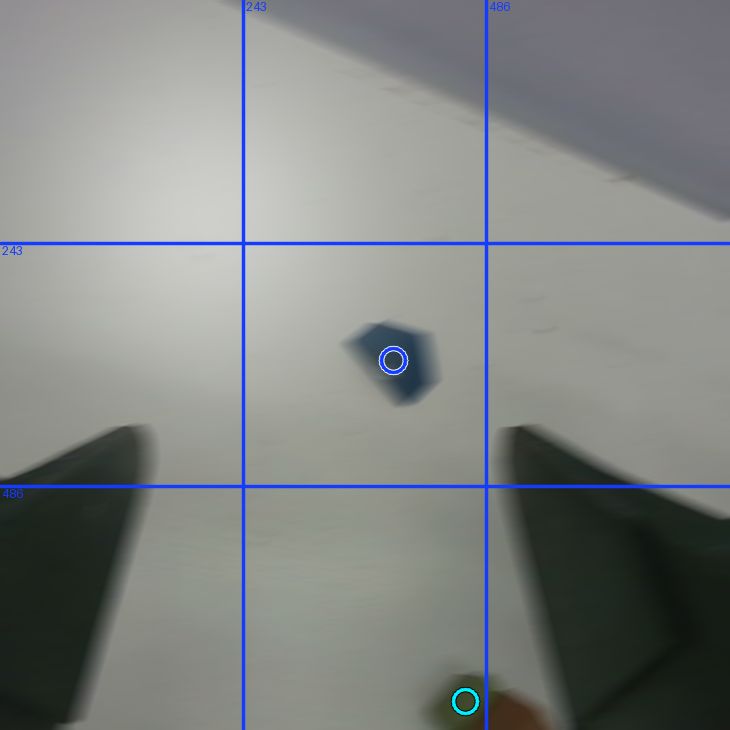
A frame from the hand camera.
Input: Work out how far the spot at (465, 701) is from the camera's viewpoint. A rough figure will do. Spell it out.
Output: Twelve inches
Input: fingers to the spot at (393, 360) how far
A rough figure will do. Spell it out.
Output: Nine inches
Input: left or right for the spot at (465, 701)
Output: Right
